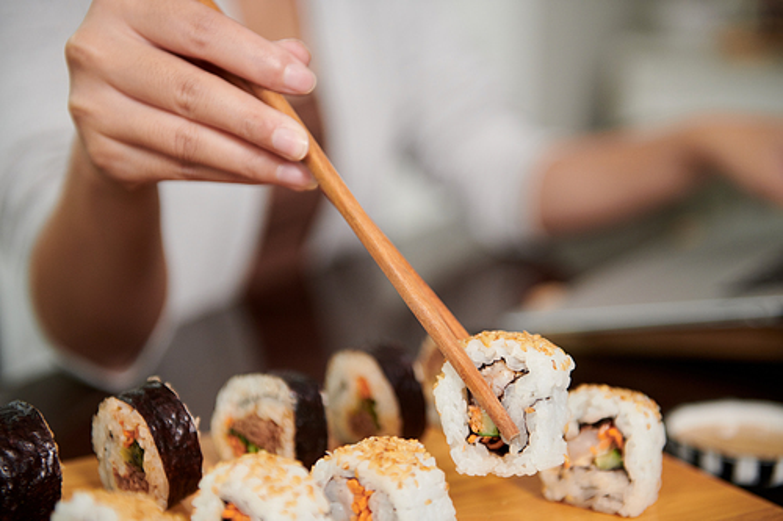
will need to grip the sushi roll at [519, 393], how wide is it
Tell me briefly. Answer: For the sushi roll at [519, 393], the width is 0.043m.
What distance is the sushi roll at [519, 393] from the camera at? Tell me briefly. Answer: The sushi roll at [519, 393] lies at roughly 0.245m from the camera.
